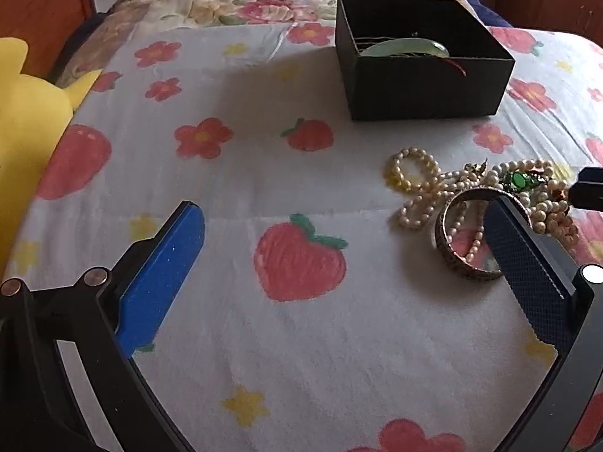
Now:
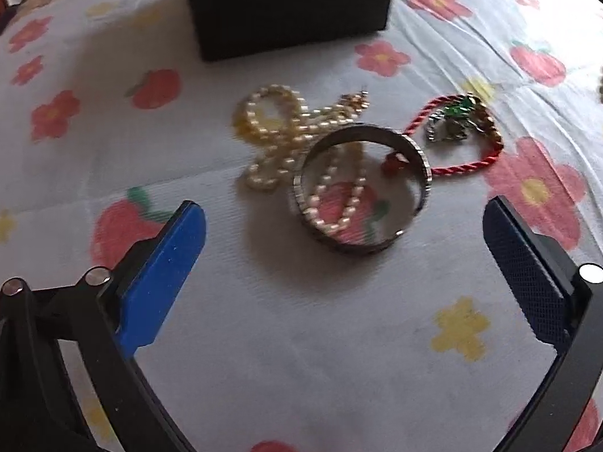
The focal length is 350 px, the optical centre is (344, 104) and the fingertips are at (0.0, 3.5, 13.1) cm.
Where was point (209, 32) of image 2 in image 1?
[364, 99]
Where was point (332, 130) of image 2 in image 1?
[463, 189]
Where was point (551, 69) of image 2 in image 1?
out of view
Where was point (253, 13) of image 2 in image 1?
[403, 89]
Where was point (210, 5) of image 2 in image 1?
[373, 77]
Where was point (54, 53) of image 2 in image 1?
[192, 80]
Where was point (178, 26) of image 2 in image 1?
[322, 83]
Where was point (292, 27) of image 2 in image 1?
[429, 104]
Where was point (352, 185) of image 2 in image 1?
[475, 231]
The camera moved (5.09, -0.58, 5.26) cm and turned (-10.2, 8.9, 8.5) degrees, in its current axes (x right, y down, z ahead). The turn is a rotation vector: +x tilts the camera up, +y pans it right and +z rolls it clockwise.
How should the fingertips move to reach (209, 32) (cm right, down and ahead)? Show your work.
In image 1: (364, 99)
Lens distortion: too large to triangulate
Depth ≈ 19.0 cm
Right of the camera ≈ -7.9 cm
Down from the camera ≈ -4.2 cm
Offset = (right, down, depth) − fingertips = (-7.9, -4.2, 19.0) − (0.0, 3.5, 13.1) = (-7.9, -7.7, 5.9) cm
Between the fingers? no
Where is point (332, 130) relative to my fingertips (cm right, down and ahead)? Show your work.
In image 1: (463, 189)
Lens distortion: too large to triangulate
Depth ≈ 15.8 cm
Right of the camera = (x − centre x) × depth / focal length = (332 − 344) × 15.8 / 350 = -0.5 cm
Down from the camera = (y − centre y) × depth / focal length = (130 − 104) × 15.8 / 350 = 1.2 cm
Offset = (right, down, depth) − fingertips = (-0.5, 1.2, 15.8) − (0.0, 3.5, 13.1) = (-0.5, -2.3, 2.7) cm
Between the fingers? no
